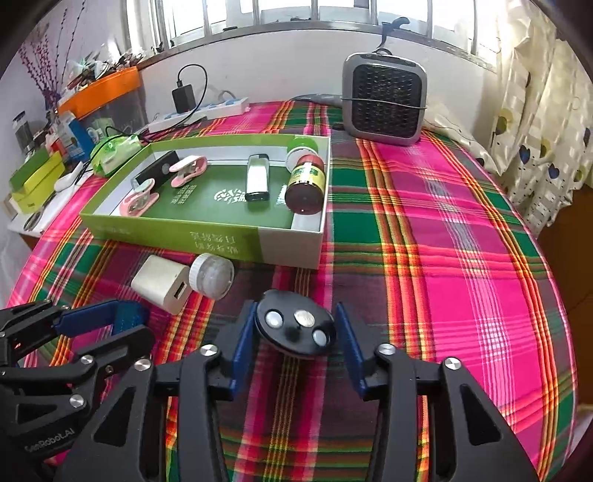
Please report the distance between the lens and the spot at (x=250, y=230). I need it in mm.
130 mm
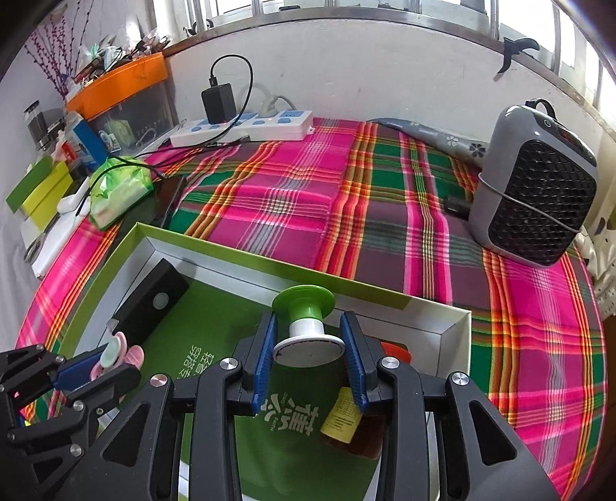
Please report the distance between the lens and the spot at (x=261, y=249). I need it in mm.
184 mm
